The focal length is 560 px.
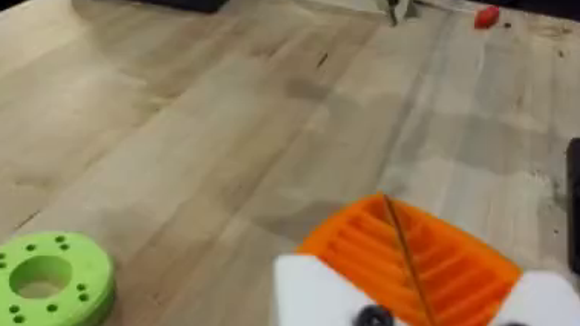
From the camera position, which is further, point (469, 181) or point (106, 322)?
point (469, 181)

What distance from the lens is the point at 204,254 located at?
0.398 metres

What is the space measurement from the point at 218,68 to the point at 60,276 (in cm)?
35.5

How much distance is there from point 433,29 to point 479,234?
443 millimetres

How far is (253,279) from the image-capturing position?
384 mm

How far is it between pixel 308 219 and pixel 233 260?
0.255 ft

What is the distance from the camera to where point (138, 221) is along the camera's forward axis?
0.420 metres

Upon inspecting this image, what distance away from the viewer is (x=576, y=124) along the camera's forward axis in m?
0.621

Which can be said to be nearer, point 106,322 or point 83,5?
point 106,322

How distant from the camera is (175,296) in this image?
0.364 meters

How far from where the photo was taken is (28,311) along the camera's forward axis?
315mm

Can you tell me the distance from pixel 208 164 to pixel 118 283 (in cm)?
15.5

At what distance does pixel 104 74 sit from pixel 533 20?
25.33 inches

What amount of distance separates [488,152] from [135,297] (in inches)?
14.46

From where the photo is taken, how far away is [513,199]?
495 millimetres

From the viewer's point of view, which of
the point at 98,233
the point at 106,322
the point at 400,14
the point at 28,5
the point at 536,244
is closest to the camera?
the point at 106,322

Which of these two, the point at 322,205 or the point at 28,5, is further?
the point at 28,5

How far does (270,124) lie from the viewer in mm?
559

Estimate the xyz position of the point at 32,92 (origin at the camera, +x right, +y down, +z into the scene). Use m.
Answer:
(-0.266, -0.073, 0.564)

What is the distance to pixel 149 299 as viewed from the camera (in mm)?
359

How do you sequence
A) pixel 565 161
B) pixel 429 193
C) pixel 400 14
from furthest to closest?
pixel 400 14
pixel 565 161
pixel 429 193

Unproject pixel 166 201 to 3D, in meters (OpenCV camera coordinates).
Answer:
(-0.100, 0.031, 0.443)

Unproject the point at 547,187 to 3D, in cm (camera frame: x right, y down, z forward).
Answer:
(22.9, 2.3, 51.6)
